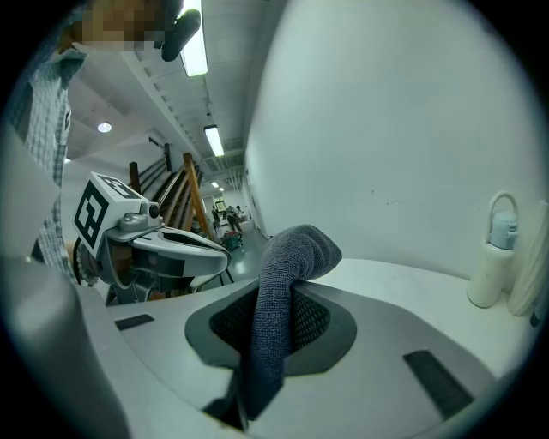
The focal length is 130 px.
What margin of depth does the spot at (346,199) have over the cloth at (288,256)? 0.41 metres
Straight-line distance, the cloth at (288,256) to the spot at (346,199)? 0.52 metres
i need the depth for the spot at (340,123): 0.40 metres
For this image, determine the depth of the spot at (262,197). 2.33 metres
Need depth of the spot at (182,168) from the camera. 1.92 metres
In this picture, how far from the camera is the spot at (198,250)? 0.12 metres
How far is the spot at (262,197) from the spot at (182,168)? 1.54 metres
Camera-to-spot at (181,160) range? 3.74 metres
